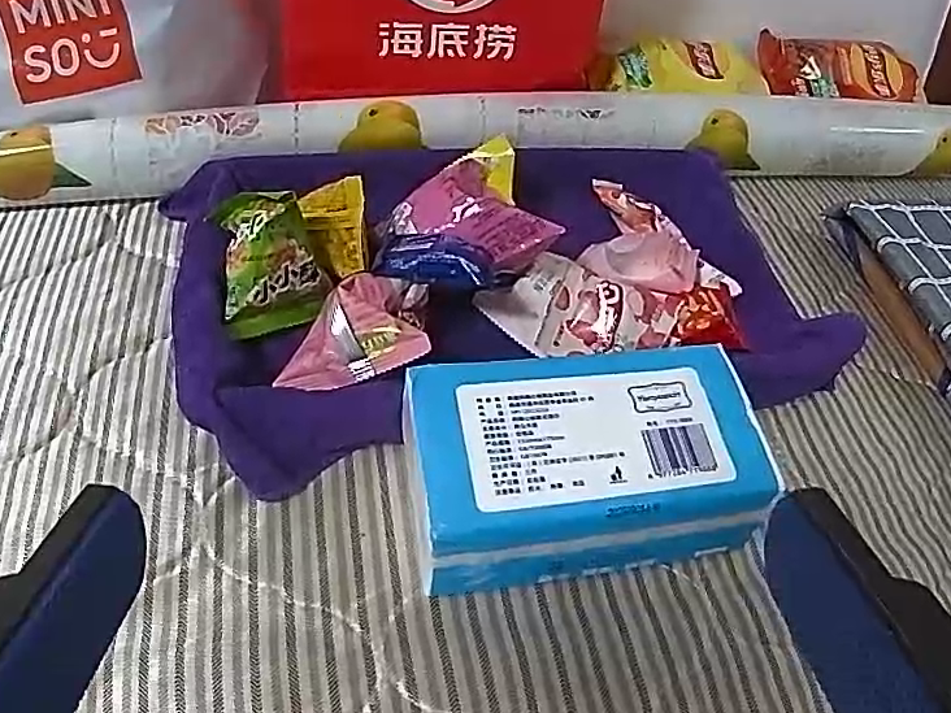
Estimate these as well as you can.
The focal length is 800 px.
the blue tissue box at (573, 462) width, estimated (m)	0.097
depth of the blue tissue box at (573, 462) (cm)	32.1
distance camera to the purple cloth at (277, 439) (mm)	358
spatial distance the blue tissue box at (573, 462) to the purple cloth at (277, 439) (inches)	5.4
